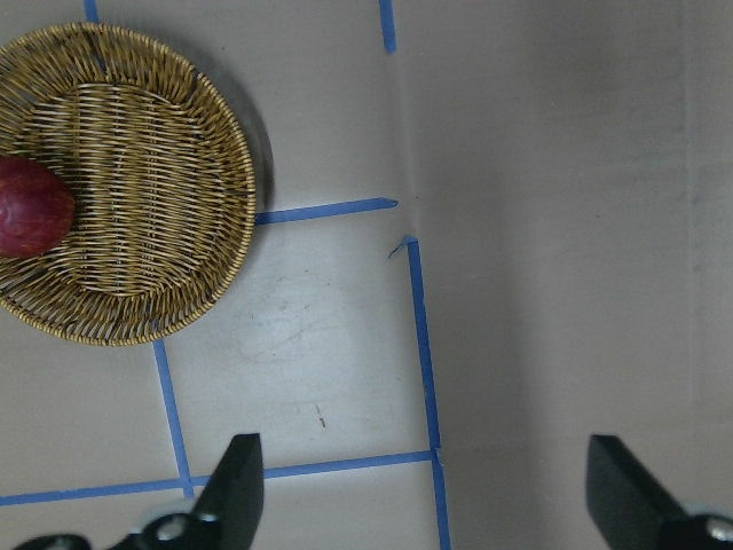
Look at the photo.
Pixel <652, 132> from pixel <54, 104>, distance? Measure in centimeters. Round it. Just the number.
49
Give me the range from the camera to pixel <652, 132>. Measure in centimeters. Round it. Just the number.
44
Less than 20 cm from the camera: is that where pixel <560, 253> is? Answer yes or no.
no
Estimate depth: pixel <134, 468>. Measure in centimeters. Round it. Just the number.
51
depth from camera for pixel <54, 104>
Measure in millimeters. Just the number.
438
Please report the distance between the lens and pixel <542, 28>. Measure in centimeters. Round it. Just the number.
43
